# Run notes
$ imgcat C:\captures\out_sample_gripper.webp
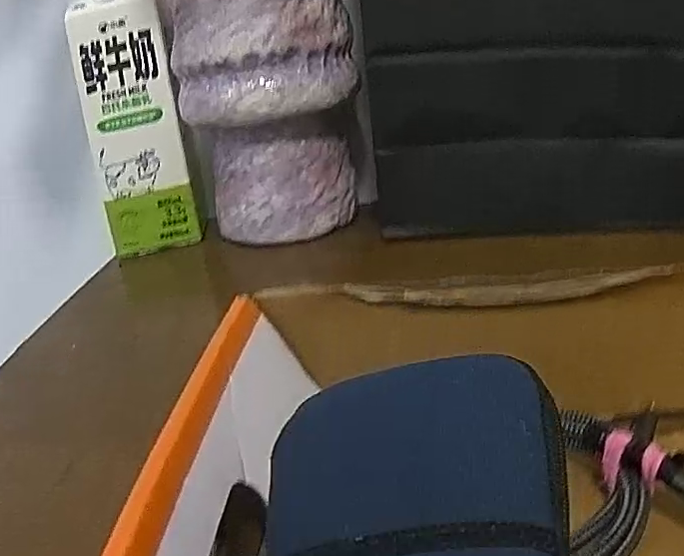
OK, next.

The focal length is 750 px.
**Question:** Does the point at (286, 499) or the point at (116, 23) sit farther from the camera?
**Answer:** Farther: the point at (116, 23)

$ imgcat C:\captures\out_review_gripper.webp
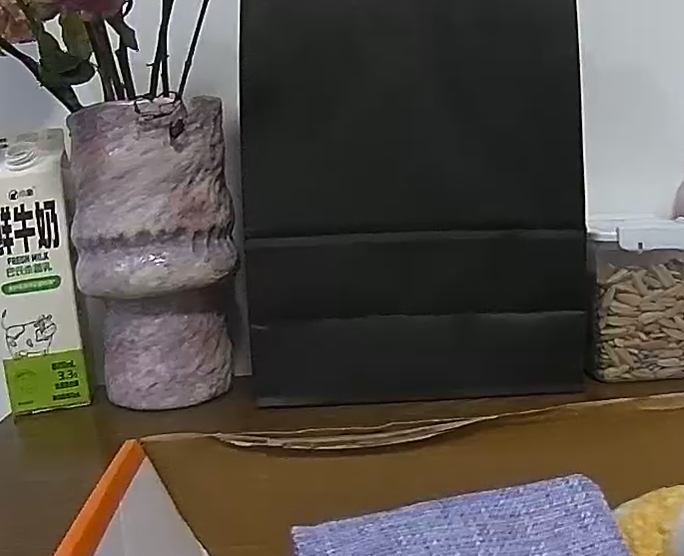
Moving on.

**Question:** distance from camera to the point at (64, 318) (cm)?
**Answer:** Close to 59.2 cm.

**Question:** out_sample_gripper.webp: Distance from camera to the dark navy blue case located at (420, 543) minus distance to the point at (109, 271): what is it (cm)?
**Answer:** Estimated -44.2 cm.

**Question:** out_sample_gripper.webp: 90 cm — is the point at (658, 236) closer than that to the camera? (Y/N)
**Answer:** Y

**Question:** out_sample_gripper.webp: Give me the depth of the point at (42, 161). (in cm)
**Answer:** Close to 68.9 cm.

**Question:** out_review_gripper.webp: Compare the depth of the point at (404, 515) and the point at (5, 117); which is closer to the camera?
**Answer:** The point at (404, 515), by the look of it.

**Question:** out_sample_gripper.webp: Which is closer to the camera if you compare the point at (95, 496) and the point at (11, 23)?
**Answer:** The point at (95, 496) is nearer.

